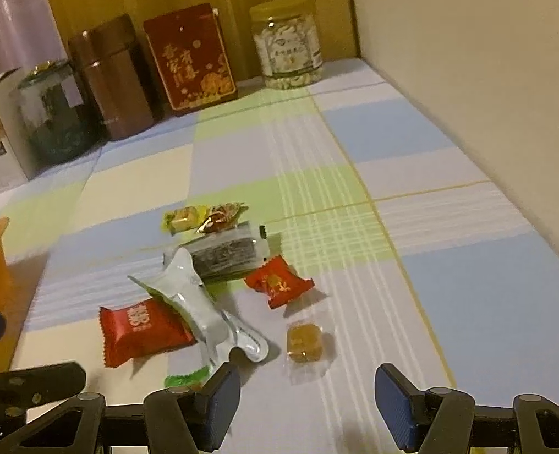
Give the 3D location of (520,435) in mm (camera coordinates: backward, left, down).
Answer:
(-63, -48, 40)

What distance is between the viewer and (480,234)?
0.297 metres

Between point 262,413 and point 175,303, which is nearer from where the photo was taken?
point 262,413

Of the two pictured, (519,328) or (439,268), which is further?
(439,268)

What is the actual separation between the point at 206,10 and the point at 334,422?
1.851 feet

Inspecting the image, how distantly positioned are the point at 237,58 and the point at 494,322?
0.614m

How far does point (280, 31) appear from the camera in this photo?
57.1 cm

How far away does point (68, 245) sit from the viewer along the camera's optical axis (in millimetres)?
422

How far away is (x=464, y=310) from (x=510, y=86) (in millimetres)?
188

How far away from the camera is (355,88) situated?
1.898 ft

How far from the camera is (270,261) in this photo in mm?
306

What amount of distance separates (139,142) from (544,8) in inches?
21.82

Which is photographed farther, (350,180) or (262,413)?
(350,180)

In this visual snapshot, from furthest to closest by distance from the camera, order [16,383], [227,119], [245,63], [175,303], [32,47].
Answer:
[32,47]
[245,63]
[227,119]
[175,303]
[16,383]

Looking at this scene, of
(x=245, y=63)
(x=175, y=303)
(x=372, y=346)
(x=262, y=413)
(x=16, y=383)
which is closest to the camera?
(x=16, y=383)

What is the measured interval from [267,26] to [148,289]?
1.535 feet

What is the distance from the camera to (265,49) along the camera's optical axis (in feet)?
1.966

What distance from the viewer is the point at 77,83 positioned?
60.1 centimetres

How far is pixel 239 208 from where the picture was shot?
0.386m

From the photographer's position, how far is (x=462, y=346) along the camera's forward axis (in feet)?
0.740

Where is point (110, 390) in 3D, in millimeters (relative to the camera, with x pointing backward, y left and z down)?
(-256, 121, 112)

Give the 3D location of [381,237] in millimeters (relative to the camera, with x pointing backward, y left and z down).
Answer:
(-319, -80, 8)
